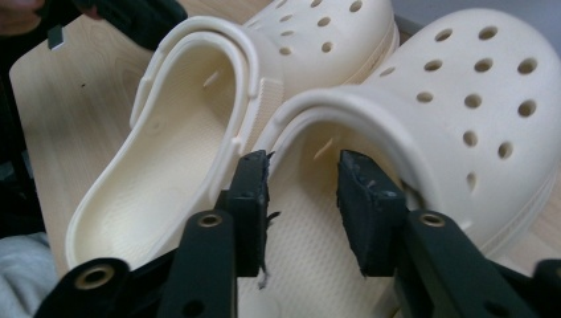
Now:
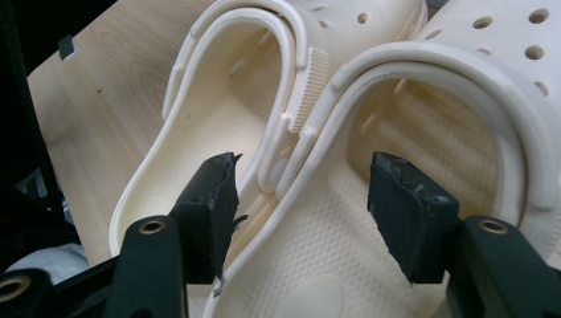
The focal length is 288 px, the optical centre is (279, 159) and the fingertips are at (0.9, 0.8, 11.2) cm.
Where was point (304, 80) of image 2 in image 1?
[255, 108]
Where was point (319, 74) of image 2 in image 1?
[272, 103]
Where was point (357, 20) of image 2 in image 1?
[322, 48]
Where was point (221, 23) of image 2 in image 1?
[186, 42]
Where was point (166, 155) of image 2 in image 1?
[133, 161]
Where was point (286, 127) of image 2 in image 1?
[236, 151]
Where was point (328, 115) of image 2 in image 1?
[271, 145]
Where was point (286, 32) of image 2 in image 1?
[241, 61]
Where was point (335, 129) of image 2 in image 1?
[278, 158]
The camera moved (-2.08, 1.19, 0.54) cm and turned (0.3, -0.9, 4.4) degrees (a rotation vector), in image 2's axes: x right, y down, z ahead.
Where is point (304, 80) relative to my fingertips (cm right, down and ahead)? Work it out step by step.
In image 1: (255, 108)
Lens distortion: small
With the camera's turn undone = (255, 108) rotated by (-0.3, 0.9, -4.4) degrees = (256, 111)
Disparity in x = 256 - 304 = -48 px
Pixels from centre = 256 - 279 = -23 px
Depth = (focal length × move right - pixels from centre × move ahead) / disparity = (288 × (-2.08) - (-23) × 0.54) / (-48) = (-599.04 - (-12.42)) / (-48) = -586.62 / (-48) = 12.2 cm
Right of the camera = (x - centre x) × depth / focal length = (304 - 279) × 12.2 / 288 = 1.1 cm
Down from the camera = (y - centre y) × depth / focal length = (80 - 159) × 12.2 / 288 = -3.3 cm
Offset = (right, down, depth) - fingertips = (1.1, -3.3, 12.2) - (0.9, 0.8, 11.2) = (0.2, -4.1, 1.0) cm
Would the fingertips close on that exact spot? no
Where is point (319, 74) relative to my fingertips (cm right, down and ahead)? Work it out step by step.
In image 1: (272, 103)
Lens distortion: small
With the camera's turn undone = (272, 103) rotated by (-0.3, 0.9, -4.4) degrees = (272, 105)
Disparity in x = 272 - 319 = -47 px
Pixels from centre = 272 - 279 = -7 px
Depth = (focal length × move right - pixels from centre × move ahead) / disparity = (288 × (-2.08) - (-7) × 0.54) / (-47) = (-599.04 - (-3.78)) / (-47) = -595.26 / (-47) = 12.7 cm
Right of the camera = (x - centre x) × depth / focal length = (319 - 279) × 12.7 / 288 = 1.8 cm
Down from the camera = (y - centre y) × depth / focal length = (74 - 159) × 12.7 / 288 = -3.7 cm
Offset = (right, down, depth) - fingertips = (1.8, -3.7, 12.7) - (0.9, 0.8, 11.2) = (0.9, -4.5, 1.5) cm
Would the fingertips close on that exact spot? no
